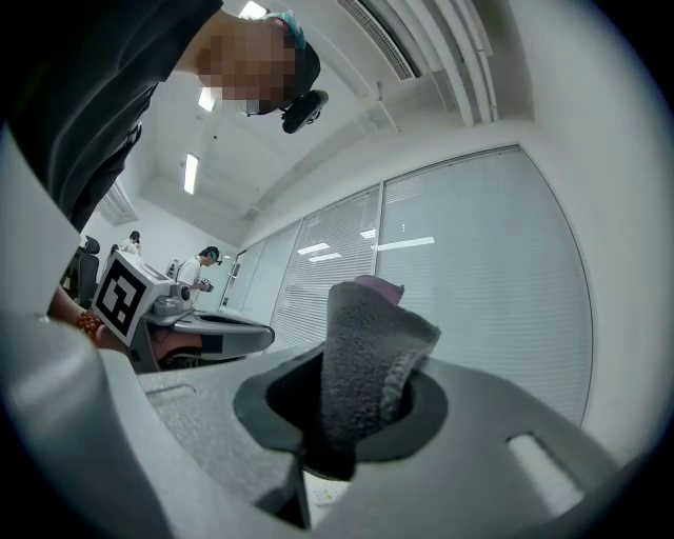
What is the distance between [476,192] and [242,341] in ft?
3.910

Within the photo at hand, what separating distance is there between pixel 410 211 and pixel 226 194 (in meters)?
4.058

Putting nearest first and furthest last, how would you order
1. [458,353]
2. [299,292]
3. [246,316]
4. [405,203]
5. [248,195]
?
1. [458,353]
2. [405,203]
3. [299,292]
4. [246,316]
5. [248,195]

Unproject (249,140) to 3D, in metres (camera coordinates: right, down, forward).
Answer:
(-1.434, -1.994, 1.927)

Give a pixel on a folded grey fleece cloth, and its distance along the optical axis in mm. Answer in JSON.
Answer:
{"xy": [364, 338], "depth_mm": 89}

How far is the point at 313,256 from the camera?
1.482 meters

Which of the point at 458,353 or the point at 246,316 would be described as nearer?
the point at 458,353

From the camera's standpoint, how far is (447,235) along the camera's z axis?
2.517 feet

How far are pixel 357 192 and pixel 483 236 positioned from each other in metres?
1.118

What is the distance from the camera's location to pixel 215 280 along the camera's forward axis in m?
3.223

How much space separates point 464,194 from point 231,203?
4.603 metres

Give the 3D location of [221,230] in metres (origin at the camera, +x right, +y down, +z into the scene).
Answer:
(-3.080, -0.948, 3.549)

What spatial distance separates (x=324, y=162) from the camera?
7.604 feet

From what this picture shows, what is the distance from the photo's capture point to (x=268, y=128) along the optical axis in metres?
1.764

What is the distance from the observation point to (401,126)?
1.433m

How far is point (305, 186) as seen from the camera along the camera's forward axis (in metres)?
2.366

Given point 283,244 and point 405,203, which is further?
point 283,244

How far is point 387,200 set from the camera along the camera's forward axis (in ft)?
3.795
